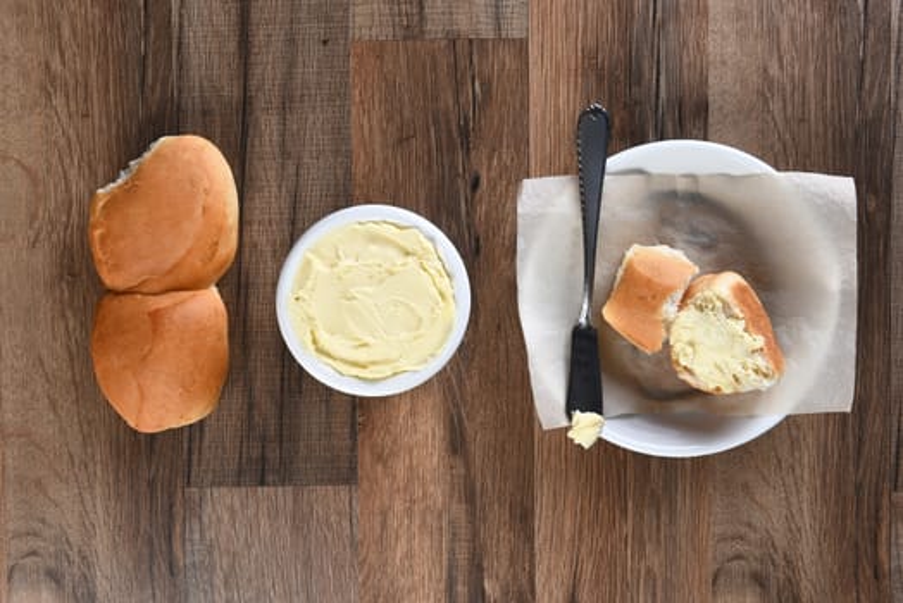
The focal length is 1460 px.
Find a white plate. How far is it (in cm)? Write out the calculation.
Pixel: (695, 422)
Opposite edges: (685, 453), (688, 140)
Apparent size = sqrt((688 - 685)**2 + (453 - 140)**2) = 313 px
Actual size ~ 17.3 cm
Depth = focal length * actual size / apparent size = 1460 * 17.3 / 313 = 80.7 cm
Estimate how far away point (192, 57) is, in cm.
84.7
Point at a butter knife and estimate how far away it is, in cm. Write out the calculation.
Pixel: (590, 235)
Opposite edges: (583, 410), (593, 104)
Apparent size = sqrt((593 - 583)**2 + (410 - 104)**2) = 306 px
Actual size ~ 16.9 cm
Depth = focal length * actual size / apparent size = 1460 * 16.9 / 306 = 80.6 cm
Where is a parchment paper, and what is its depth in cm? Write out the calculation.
Pixel: (714, 238)
Opposite edges: (517, 283), (855, 283)
Apparent size = 855 - 517 = 338 px
Actual size ~ 18.7 cm
Depth = focal length * actual size / apparent size = 1460 * 18.7 / 338 = 80.8 cm
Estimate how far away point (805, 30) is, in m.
0.84
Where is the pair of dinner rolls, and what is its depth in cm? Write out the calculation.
Pixel: (164, 281)
Opposite edges: (154, 429), (174, 136)
Apparent size = sqrt((174 - 154)**2 + (429 - 136)**2) = 294 px
Actual size ~ 16.2 cm
Depth = focal length * actual size / apparent size = 1460 * 16.2 / 294 = 80.4 cm
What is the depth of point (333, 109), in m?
0.85
